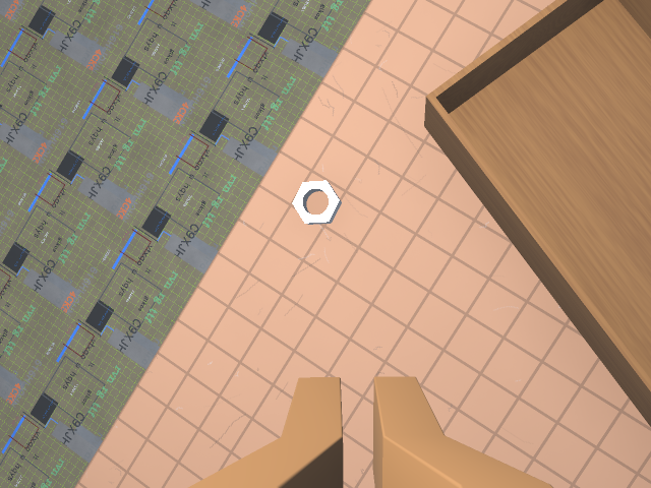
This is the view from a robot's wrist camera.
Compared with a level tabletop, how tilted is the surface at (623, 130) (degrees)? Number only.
0
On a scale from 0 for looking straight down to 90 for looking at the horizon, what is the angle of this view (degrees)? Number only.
9
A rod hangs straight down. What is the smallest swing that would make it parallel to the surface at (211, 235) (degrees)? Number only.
90
